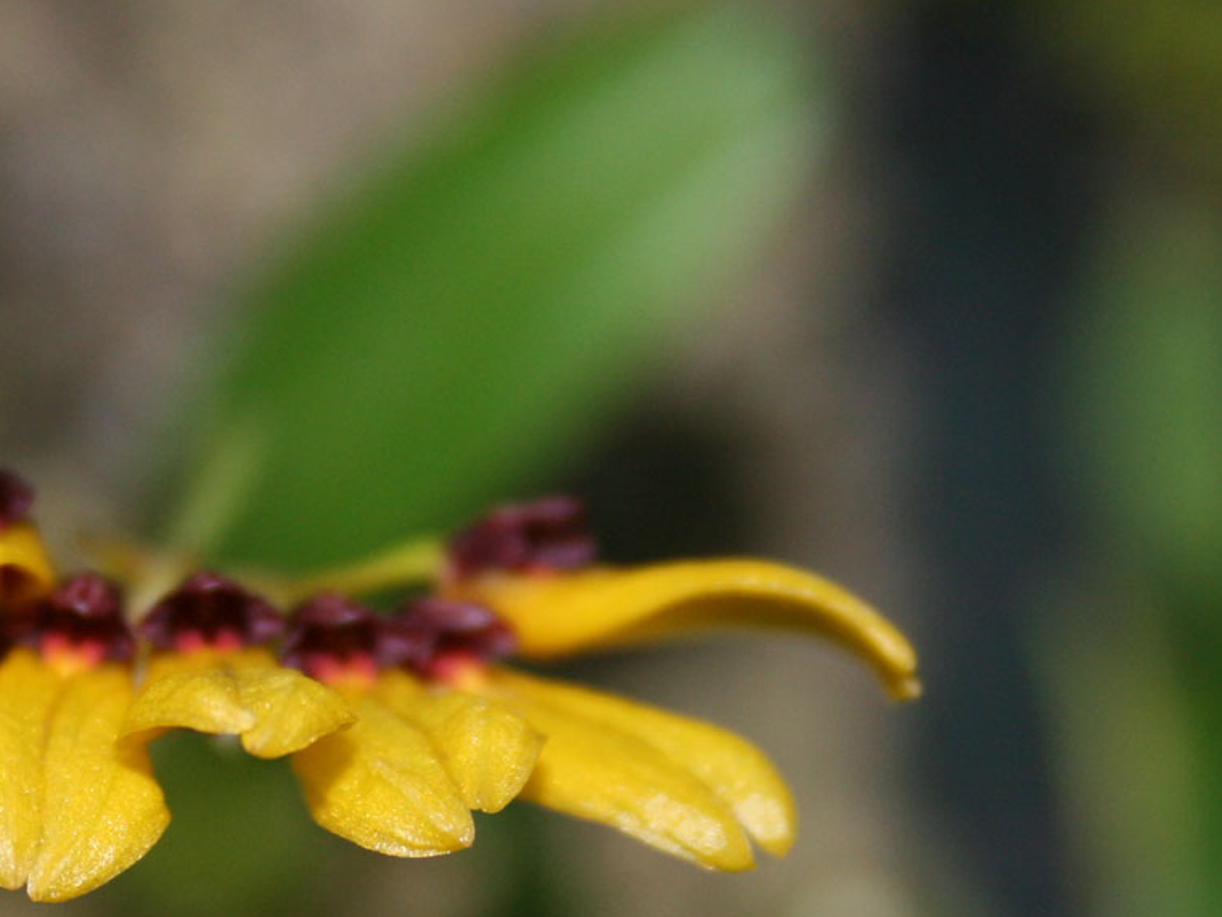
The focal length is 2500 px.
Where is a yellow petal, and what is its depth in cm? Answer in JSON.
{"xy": [693, 605], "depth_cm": 6.2}
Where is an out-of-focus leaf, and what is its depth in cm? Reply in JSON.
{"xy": [500, 283], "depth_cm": 9.0}
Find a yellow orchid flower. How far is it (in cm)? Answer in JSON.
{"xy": [219, 662], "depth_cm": 6.2}
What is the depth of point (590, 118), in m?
0.096
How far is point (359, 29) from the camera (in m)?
0.160
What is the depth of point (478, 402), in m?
0.086
